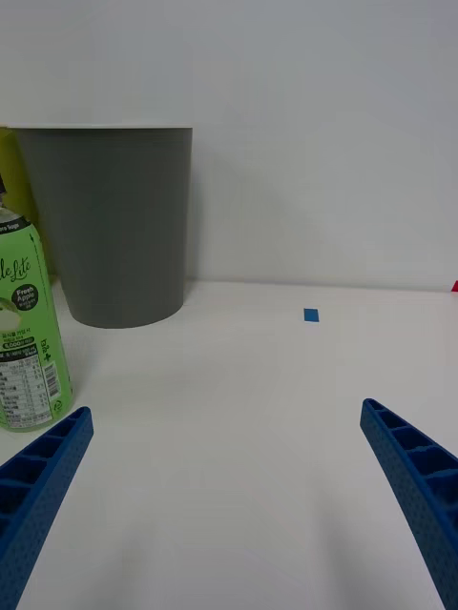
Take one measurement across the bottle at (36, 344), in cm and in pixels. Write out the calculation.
True size ≈ 16.0 cm
Edge pixels: (36, 229), (36, 429)
Apparent size = 429 − 229 = 200 px
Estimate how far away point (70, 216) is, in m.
0.395
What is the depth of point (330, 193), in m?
0.534
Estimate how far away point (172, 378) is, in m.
0.375
